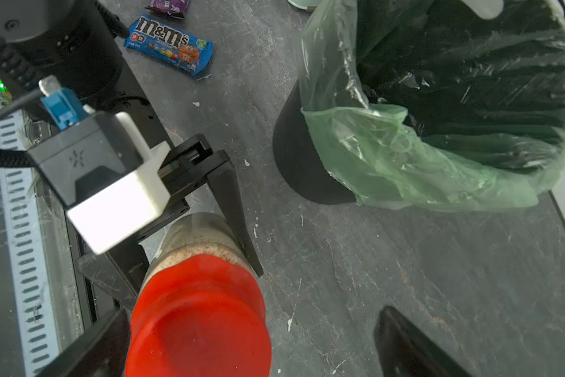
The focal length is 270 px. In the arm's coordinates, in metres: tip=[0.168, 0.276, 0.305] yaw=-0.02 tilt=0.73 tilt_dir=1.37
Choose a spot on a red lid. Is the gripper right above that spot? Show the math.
Red lid: pixel (198, 333)
Going straight down, the gripper lands at: (244, 303)
Offset right in the image: about -0.019 m
Offset up in the image: about -0.010 m
Image right, in the arm's axes = (cos(yaw), sin(yaw)) = (cos(-0.02), sin(-0.02)) = (1.000, -0.020)
Image up, in the arm's axes = (-sin(yaw), cos(yaw)) = (0.020, 1.000)
Move = offset right * image right + offset up * image up = -0.019 * (1.000, -0.020) + (-0.010) * (0.020, 1.000) = (-0.019, -0.010) m
Target = tip + move = (0.168, 0.276) + (-0.019, -0.010) = (0.149, 0.266) m
Length of the move = sqrt((-0.019)^2 + (-0.010)^2) = 0.021 m
Lined up (within 0.02 m)? 0.021 >= 0.02, so no
